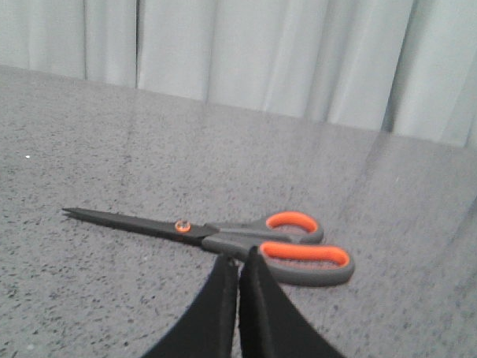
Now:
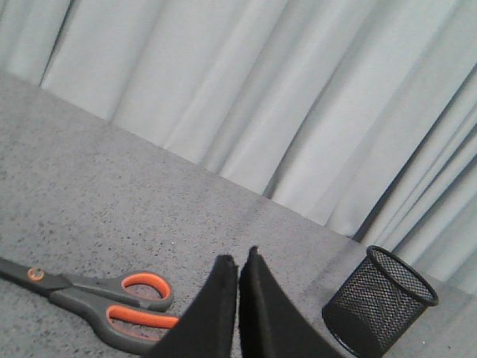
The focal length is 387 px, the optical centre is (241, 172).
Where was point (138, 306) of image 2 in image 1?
[290, 241]
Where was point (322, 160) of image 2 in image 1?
[441, 69]
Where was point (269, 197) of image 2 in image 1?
[390, 129]
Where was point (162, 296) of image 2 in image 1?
[311, 231]
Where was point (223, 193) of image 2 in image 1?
[338, 137]
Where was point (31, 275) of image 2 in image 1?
[178, 228]
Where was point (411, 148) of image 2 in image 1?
out of view
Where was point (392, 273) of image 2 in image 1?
out of view
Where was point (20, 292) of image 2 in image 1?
[173, 246]
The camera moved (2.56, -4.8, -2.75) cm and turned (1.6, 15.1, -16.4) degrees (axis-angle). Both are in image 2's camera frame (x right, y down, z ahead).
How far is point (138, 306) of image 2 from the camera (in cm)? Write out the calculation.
Match in image 1: (290, 241)
Lens distortion: small
Corrected for the turn = (290, 241) rotated by (-1.6, -15.1, 16.4) degrees = (165, 249)
Disparity in y = 249 - 306 = -57 px
Pixels from centre = 249 - 172 = 77 px
Depth = (focal length · move down - pixels from centre · move ahead) / disparity = (387 · (-4.8) - 77 · (-2.75)) / (-57) = (-1857.6 - (-211.75)) / (-57) = -1645.85 / (-57) = 28.9 cm
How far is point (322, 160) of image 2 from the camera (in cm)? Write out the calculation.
Match in image 1: (441, 69)
Lens distortion: small
Corrected for the turn = (441, 69) rotated by (-1.6, -15.1, 16.4) degrees = (342, 131)
Disparity in y = 131 - 160 = -29 px
Pixels from centre = 131 - 172 = -41 px
Depth = (focal length · move down - pixels from centre · move ahead) / disparity = (387 · (-4.8) - (-41) · (-2.75)) / (-29) = (-1857.6 - 112.75) / (-29) = -1970.35 / (-29) = 67.9 cm
